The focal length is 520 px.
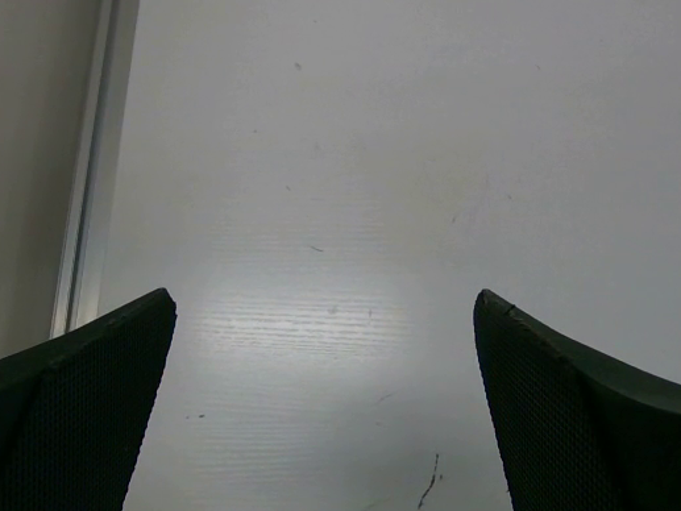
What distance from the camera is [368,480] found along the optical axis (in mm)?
381

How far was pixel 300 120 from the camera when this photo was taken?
445 mm

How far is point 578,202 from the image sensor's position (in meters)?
0.422

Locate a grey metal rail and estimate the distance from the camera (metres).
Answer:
(98, 156), 0.458 metres

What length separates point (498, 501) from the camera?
0.376 meters

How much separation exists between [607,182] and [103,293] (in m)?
0.423

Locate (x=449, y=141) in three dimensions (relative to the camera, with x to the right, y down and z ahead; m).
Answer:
(0.093, -0.097, 0.437)

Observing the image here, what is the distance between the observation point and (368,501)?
0.378 meters

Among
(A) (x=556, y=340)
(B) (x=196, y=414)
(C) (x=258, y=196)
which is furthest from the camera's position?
(C) (x=258, y=196)

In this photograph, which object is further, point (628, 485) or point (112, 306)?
point (112, 306)

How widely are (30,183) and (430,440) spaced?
1.316ft

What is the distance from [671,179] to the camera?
423mm

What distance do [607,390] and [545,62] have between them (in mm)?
443

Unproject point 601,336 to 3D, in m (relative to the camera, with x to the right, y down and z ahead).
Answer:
(0.201, 0.062, 0.398)

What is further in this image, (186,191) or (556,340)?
(186,191)

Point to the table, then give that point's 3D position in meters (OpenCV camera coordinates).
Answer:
(341, 182), at (0.001, -0.061, 0.432)

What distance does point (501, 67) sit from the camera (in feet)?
1.479

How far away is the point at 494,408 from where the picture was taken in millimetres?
127

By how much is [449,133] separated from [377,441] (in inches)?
10.08
